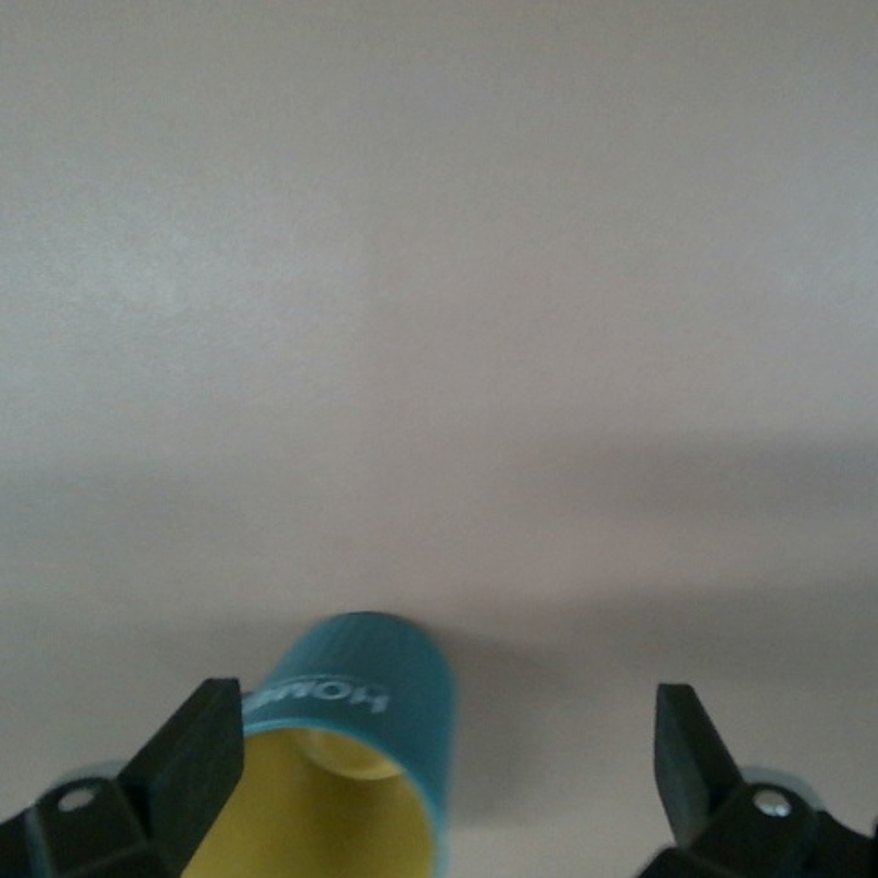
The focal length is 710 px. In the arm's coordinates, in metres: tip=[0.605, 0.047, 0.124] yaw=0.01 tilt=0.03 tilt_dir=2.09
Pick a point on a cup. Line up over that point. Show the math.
Cup: at (341, 791)
Spot straight below the gripper: (477, 558)
Error right in the image ≈ -0.058 m
Error up in the image ≈ -0.096 m
Image right, in the arm's axes = (cos(yaw), sin(yaw)) = (cos(0.01), sin(0.01)) = (1.000, 0.010)
Image up, in the arm's axes = (-sin(yaw), cos(yaw)) = (-0.010, 1.000)
Move = error right × image right + error up × image up = -0.058 × (1.000, 0.010) + (-0.096) × (-0.010, 1.000) = (-0.057, -0.097) m
Goal = tip + move = (0.605, 0.047) + (-0.057, -0.097) = (0.548, -0.050) m
Length of the move = √((-0.057)² + (-0.097)²) = 0.113 m
Lined up before moving (within 0.02 m)? 0.113 ≥ 0.02, so no
